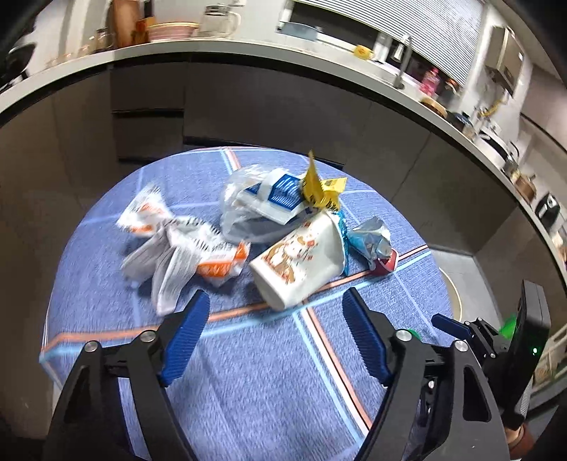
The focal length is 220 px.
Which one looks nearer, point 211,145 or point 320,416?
point 320,416

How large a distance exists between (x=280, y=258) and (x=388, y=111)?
2.687 ft

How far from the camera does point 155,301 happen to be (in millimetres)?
140

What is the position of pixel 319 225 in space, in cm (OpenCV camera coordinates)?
(3.5, -1.1, 18.1)

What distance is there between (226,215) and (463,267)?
1935 millimetres

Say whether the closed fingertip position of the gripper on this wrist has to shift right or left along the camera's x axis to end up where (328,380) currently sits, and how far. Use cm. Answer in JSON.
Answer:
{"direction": "right", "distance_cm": 4.6}

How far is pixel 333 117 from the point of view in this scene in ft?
2.29

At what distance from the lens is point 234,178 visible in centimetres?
23.5

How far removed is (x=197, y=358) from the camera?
0.15m

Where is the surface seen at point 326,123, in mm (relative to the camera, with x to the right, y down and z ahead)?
(181, -430, 716)

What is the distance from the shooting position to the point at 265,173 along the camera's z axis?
226 mm

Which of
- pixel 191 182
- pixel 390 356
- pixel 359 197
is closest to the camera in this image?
pixel 390 356

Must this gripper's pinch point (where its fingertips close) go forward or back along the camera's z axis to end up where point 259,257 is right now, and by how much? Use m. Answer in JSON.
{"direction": "forward", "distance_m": 0.048}

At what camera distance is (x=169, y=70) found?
52.3 cm

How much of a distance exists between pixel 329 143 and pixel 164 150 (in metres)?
0.68

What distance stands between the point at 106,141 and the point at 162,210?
0.84 meters

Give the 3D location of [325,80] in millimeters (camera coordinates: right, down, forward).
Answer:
(162, -543, 591)

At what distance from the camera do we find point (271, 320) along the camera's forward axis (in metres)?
0.19

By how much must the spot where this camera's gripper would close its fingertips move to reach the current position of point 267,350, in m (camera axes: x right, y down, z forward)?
(-0.009, 0.062, 0.041)

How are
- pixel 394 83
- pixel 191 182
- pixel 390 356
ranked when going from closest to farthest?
pixel 390 356 < pixel 191 182 < pixel 394 83

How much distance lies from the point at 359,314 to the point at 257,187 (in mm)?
163

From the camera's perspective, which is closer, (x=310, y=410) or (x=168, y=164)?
(x=310, y=410)

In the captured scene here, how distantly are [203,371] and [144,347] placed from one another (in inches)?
4.21

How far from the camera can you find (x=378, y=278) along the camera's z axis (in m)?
0.26

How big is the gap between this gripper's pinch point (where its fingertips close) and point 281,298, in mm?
38

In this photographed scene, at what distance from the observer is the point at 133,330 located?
148mm

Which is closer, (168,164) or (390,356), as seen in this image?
(390,356)
